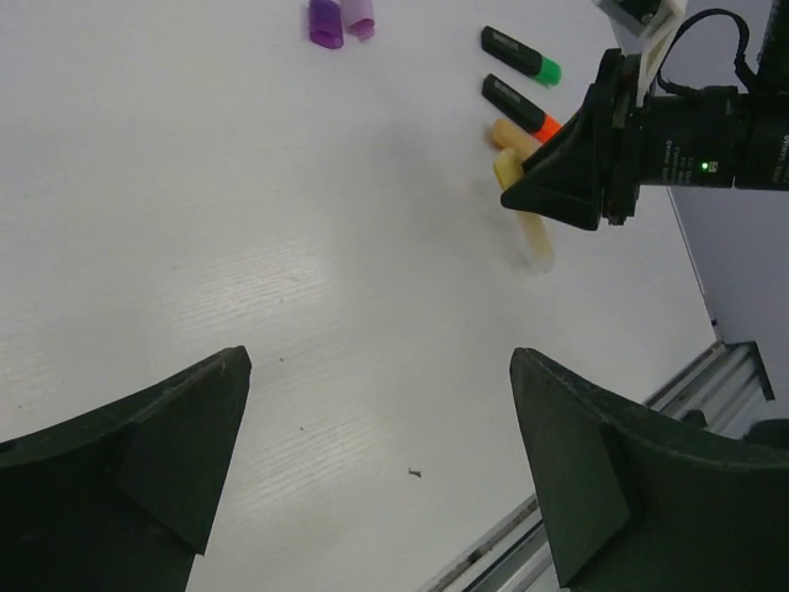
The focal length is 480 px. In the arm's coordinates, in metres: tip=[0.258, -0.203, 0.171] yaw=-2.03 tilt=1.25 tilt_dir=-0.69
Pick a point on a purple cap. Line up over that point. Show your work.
Purple cap: at (322, 30)
Going straight down, the gripper lands at: (231, 398)
Error right in the image ≈ 0.033 m
Error up in the image ≈ 0.264 m
Image right, in the arm's axes = (cos(yaw), sin(yaw)) = (cos(-2.03), sin(-2.03)) = (-0.443, -0.896)
Image up, in the arm's axes = (-sin(yaw), cos(yaw)) = (0.896, -0.443)
Move = error right × image right + error up × image up = 0.033 × (-0.443, -0.896) + 0.264 × (0.896, -0.443) = (0.222, -0.147) m
Goal = tip + move = (0.258, -0.203) + (0.222, -0.147) = (0.480, -0.350) m
Distance to move = √(0.222² + (-0.147)²) = 0.266 m
Lined up before moving (within 0.02 m)? 0.266 ≥ 0.02, so no
